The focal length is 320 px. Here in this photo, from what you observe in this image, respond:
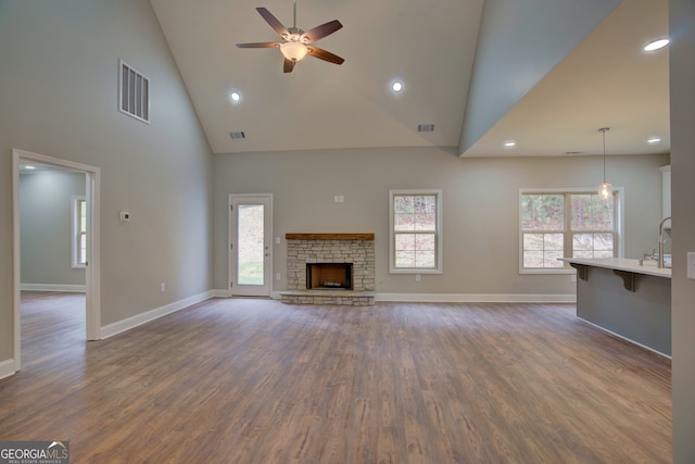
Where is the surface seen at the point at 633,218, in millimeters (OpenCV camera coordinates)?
(5245, -239, 5898)

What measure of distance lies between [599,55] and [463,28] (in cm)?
274

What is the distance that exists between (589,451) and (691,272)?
123cm

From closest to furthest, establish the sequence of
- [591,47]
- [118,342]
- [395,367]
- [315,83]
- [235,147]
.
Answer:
[591,47]
[395,367]
[118,342]
[315,83]
[235,147]

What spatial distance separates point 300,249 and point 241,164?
2117 mm

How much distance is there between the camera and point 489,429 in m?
2.11

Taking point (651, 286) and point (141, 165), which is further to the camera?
point (141, 165)

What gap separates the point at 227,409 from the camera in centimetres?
234

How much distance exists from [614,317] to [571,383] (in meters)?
2.02

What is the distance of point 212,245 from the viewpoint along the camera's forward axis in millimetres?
6508

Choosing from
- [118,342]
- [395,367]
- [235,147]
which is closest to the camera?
[395,367]

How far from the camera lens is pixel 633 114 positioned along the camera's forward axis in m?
3.79

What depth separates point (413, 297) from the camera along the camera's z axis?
6.12 meters

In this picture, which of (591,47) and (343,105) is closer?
(591,47)

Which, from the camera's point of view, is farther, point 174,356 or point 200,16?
point 200,16

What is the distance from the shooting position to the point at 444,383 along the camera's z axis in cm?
277

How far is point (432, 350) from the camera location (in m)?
3.55

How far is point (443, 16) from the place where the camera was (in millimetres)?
4621

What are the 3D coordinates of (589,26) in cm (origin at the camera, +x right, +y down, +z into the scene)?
(168, -143, 224)

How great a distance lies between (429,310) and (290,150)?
399 cm

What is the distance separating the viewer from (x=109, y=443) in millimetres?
1949

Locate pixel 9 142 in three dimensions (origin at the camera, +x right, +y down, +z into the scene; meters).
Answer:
(-3.08, -0.81, 2.93)

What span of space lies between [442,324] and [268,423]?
3061mm
